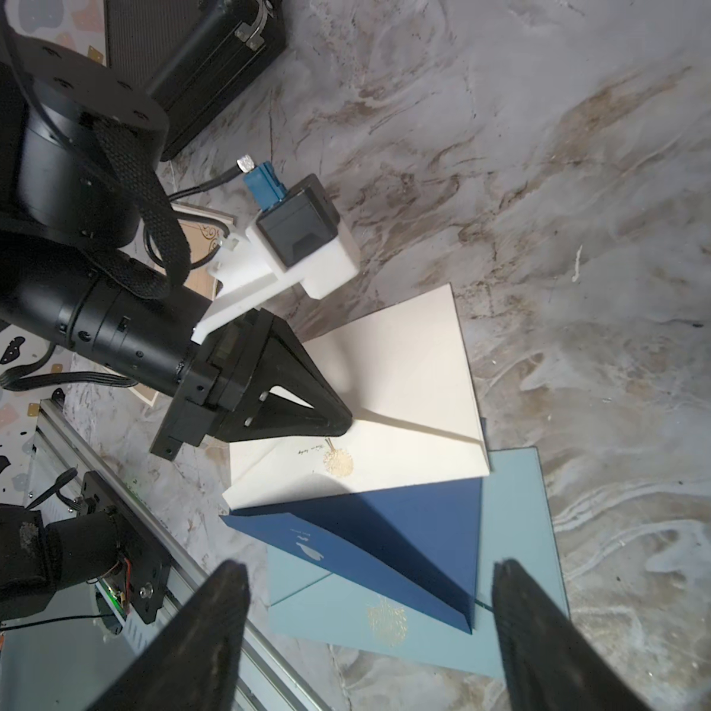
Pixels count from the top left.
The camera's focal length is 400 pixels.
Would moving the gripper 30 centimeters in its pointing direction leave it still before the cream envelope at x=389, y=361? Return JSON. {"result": false}
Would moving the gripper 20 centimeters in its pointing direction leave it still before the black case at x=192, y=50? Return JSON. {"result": true}
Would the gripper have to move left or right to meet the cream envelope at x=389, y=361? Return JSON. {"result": "right"}
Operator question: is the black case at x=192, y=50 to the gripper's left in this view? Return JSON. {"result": true}
